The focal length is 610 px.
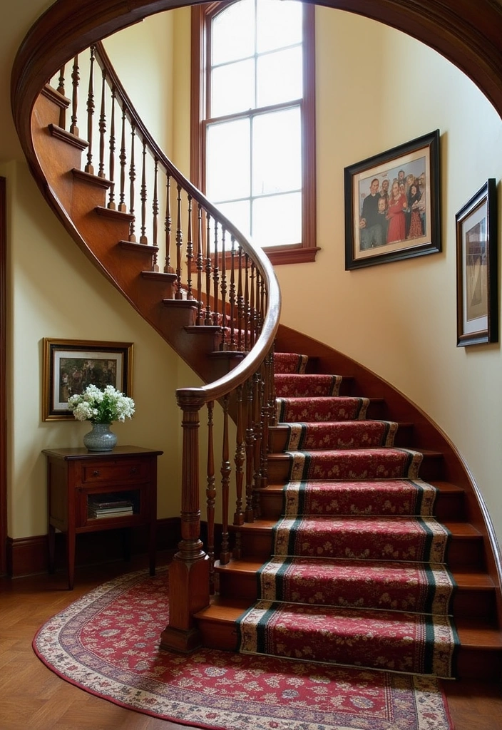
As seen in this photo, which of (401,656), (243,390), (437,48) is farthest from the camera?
(243,390)

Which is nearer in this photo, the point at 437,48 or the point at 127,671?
the point at 437,48

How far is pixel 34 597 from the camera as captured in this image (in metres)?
3.41

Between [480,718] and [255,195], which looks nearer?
[480,718]

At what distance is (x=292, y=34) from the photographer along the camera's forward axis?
17.5 feet

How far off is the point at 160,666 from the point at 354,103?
4.22m

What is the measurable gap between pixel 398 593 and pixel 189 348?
6.62 ft

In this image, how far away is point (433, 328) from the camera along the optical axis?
384 centimetres

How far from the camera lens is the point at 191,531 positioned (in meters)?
2.63

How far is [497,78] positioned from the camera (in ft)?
6.18

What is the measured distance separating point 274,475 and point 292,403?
668mm

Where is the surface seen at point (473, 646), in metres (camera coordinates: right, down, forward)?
(0.86, 1.09, 2.35)

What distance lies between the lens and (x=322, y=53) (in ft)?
16.6

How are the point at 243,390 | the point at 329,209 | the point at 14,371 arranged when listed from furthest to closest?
the point at 329,209
the point at 14,371
the point at 243,390

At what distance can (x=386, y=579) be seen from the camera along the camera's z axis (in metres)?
2.67

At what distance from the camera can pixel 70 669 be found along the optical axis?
8.13ft

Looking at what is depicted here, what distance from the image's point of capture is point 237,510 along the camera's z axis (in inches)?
120

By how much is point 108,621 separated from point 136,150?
12.6 ft

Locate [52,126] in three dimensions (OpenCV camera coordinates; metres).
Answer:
(-1.15, -1.38, 3.51)

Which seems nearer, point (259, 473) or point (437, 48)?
point (437, 48)

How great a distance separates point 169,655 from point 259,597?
1.54ft

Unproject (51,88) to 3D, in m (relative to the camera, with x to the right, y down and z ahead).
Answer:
(-1.13, -1.57, 3.45)

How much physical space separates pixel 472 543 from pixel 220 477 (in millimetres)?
2150
